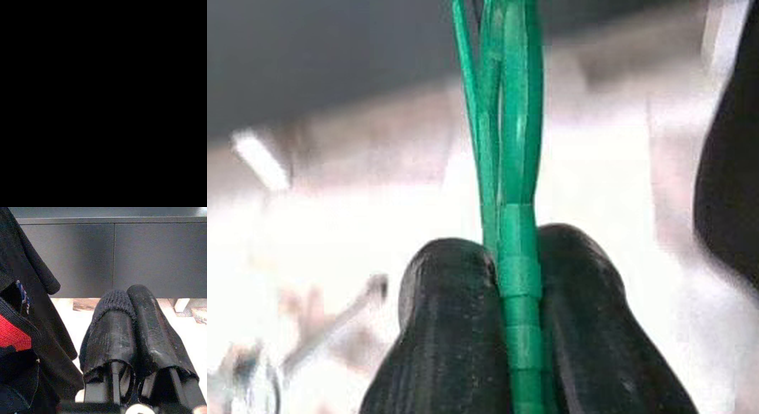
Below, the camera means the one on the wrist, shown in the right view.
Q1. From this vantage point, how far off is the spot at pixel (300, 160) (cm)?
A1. The camera is separated from the spot at pixel (300, 160) by 98.0 centimetres.

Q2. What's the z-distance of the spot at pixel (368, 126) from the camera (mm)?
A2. In camera coordinates, the spot at pixel (368, 126) has a depth of 990 millimetres.

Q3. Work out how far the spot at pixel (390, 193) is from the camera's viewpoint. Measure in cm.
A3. The estimated depth of the spot at pixel (390, 193) from the camera is 91.4 centimetres.

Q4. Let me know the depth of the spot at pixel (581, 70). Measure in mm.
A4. Looking through the camera, the spot at pixel (581, 70) is about 969 millimetres away.

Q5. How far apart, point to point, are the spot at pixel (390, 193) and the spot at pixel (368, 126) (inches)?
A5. Between the spot at pixel (390, 193) and the spot at pixel (368, 126), the distance is 5.8 inches.

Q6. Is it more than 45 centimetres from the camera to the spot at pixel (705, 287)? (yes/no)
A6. Yes.

